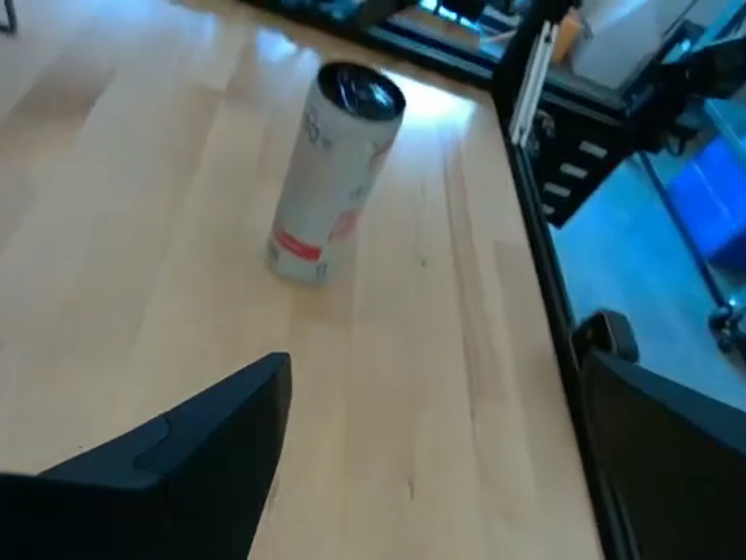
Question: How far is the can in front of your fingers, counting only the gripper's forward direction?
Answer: Something like 211 mm.

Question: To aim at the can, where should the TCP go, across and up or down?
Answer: Translate 40 mm left and 15 mm up.

